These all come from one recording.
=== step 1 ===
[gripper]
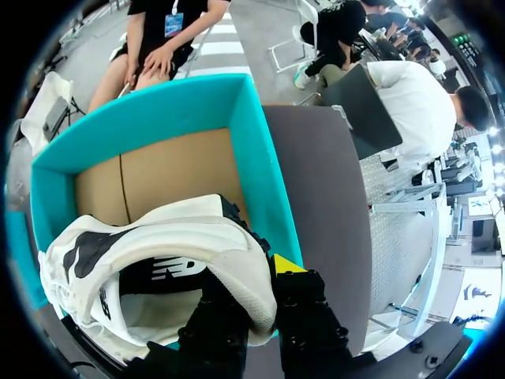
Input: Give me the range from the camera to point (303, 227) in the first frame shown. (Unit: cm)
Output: The photo places point (303, 227) in the first frame shown at a depth of 32.2 centimeters.
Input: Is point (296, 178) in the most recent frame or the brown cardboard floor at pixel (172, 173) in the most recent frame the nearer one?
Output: Point (296, 178) in the most recent frame and the brown cardboard floor at pixel (172, 173) in the most recent frame differ in depth, and the closer of them is the brown cardboard floor at pixel (172, 173) in the most recent frame.
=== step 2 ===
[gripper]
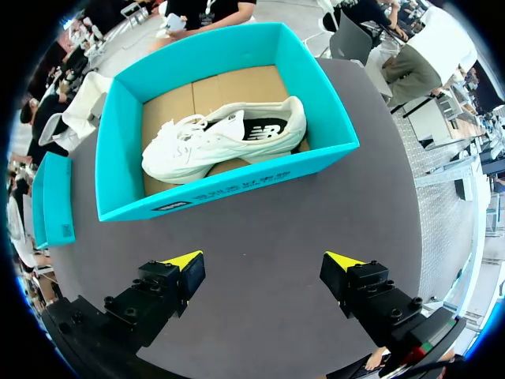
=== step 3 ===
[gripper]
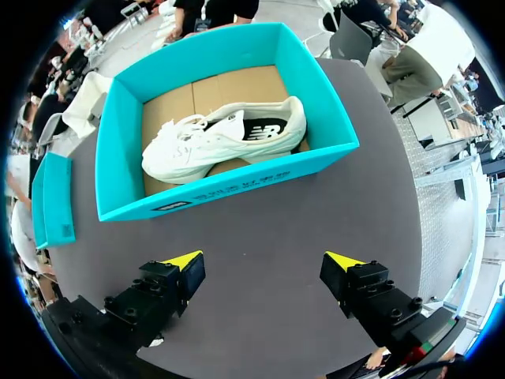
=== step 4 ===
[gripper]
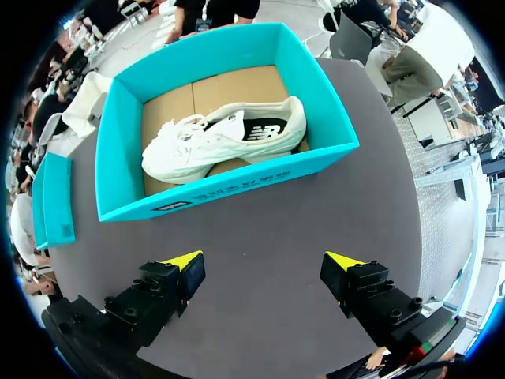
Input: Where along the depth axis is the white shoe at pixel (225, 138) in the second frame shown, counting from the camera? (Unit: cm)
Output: The white shoe at pixel (225, 138) in the second frame shown lies at roughly 19.1 centimeters from the camera.
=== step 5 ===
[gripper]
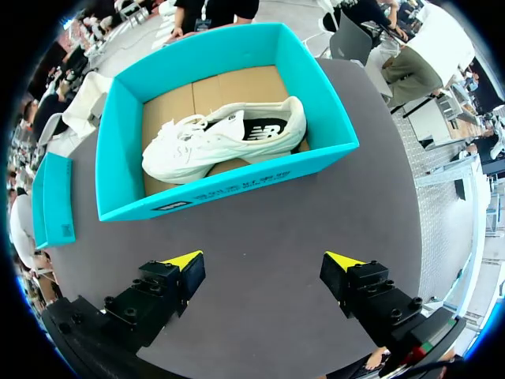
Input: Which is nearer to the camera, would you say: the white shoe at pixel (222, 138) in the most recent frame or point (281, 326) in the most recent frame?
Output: Checking the white shoe at pixel (222, 138) in the most recent frame against point (281, 326) in the most recent frame, the one with less depth is the white shoe at pixel (222, 138) in the most recent frame.
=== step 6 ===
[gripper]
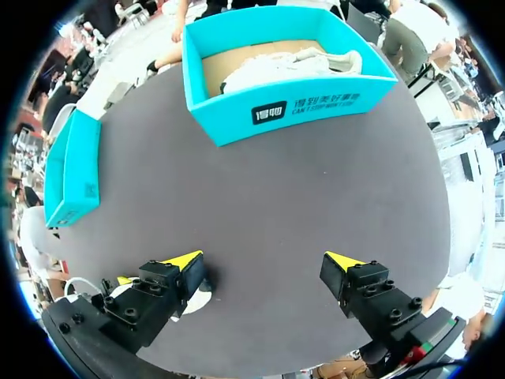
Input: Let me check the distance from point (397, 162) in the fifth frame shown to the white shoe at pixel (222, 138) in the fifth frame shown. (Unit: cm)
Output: The 3D distance between point (397, 162) in the fifth frame shown and the white shoe at pixel (222, 138) in the fifth frame shown comes to 43.1 centimeters.
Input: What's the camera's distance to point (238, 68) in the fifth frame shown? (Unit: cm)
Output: The range from the camera to point (238, 68) in the fifth frame shown is 31.2 centimeters.
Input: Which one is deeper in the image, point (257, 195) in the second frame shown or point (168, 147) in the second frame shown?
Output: Of point (168, 147) in the second frame shown and point (257, 195) in the second frame shown, the one sitting further away is point (257, 195) in the second frame shown.
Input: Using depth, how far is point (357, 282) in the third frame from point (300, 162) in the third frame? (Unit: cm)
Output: Going straight from point (357, 282) in the third frame to point (300, 162) in the third frame covers 14.0 centimeters.
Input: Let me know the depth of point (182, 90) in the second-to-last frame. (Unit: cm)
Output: As far as I can tell, point (182, 90) in the second-to-last frame is 30.7 centimeters from the camera.
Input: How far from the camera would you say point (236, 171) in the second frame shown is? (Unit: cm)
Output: The range from the camera to point (236, 171) in the second frame shown is 16.4 centimeters.
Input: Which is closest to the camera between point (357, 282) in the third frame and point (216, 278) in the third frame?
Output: Of point (357, 282) in the third frame and point (216, 278) in the third frame, the lower depth value goes to point (357, 282) in the third frame.
